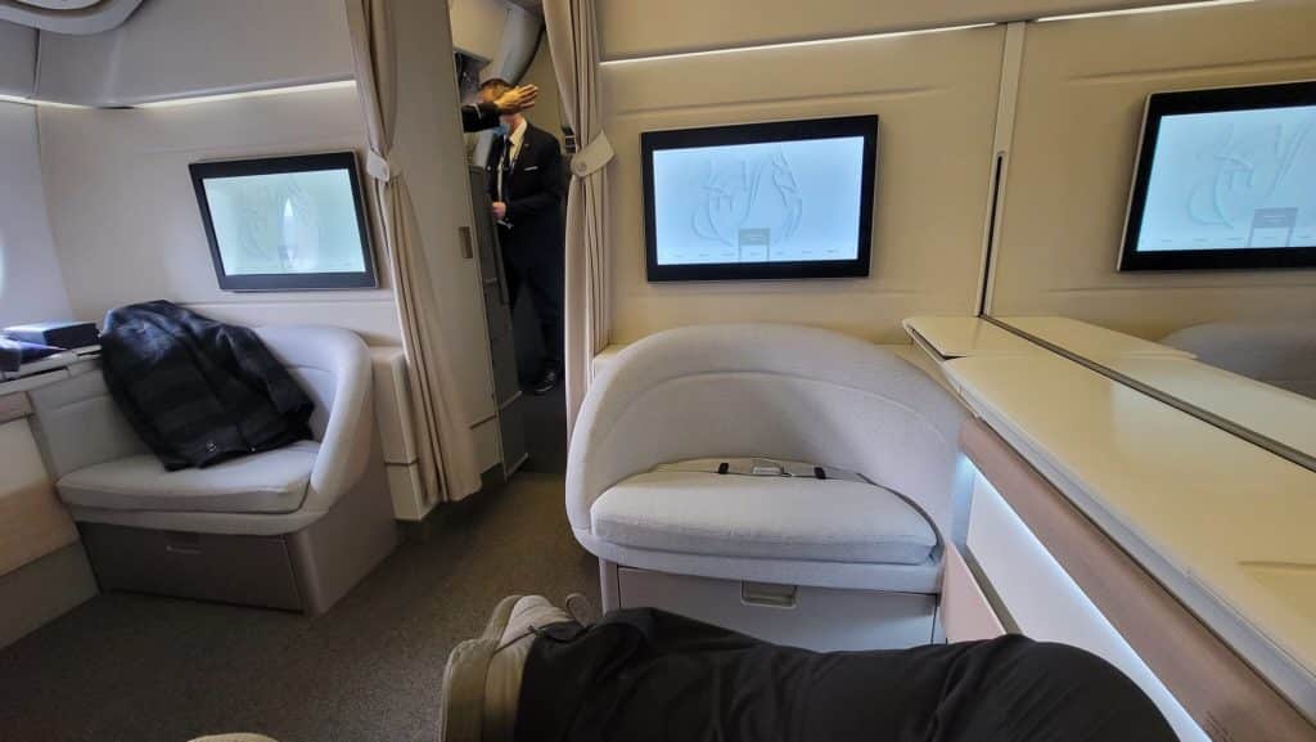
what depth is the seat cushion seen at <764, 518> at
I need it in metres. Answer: 1.13 meters
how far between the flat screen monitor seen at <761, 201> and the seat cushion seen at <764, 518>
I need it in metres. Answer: 0.72 meters
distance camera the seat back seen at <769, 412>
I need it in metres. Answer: 1.37 meters
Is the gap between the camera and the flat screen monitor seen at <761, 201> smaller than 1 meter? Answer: no
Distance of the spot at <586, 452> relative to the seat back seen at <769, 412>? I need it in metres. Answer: 0.41 meters
